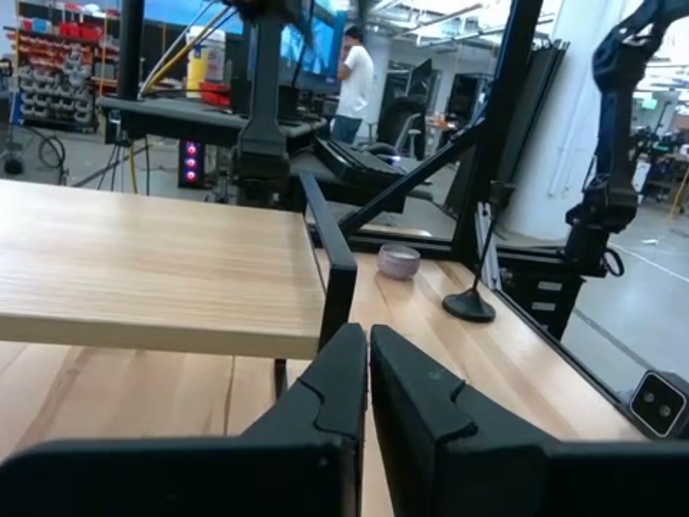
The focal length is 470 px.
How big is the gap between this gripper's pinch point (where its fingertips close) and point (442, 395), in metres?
0.040

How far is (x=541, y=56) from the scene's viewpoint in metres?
3.507

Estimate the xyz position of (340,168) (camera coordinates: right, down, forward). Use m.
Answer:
(-0.009, -0.183, 0.956)

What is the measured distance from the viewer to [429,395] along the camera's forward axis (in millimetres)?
71

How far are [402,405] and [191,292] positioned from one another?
156 millimetres

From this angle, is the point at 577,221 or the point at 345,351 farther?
the point at 577,221

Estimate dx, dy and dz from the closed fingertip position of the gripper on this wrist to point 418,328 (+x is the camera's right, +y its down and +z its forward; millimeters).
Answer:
(79, 60, 431)

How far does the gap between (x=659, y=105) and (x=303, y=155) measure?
4.058 meters

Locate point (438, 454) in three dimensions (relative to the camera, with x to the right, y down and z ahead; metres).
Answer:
(0.012, 0.026, 0.062)

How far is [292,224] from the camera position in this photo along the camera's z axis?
0.332 m

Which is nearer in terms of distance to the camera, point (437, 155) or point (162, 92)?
point (437, 155)

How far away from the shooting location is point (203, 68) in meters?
1.256

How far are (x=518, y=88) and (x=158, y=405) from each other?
66.1 centimetres

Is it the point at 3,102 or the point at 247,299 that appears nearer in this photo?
the point at 247,299

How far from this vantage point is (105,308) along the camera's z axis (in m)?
0.184

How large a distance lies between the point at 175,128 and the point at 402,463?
3.515 feet

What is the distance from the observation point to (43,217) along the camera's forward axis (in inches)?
10.49

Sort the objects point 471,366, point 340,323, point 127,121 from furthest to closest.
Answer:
1. point 127,121
2. point 471,366
3. point 340,323

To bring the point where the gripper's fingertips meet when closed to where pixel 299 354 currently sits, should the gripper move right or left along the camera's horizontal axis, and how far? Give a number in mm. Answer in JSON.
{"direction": "left", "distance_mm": 25}

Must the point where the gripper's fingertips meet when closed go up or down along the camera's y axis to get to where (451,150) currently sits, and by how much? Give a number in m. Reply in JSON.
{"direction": "up", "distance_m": 0.189}

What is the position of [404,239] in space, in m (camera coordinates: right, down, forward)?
(0.102, -0.033, 0.811)

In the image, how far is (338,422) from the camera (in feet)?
0.203

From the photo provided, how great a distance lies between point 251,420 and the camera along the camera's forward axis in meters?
0.351

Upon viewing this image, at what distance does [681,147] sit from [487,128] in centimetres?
422.4

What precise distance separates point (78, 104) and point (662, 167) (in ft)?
16.116

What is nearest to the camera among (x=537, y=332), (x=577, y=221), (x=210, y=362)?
(x=210, y=362)

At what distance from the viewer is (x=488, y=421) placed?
63 mm
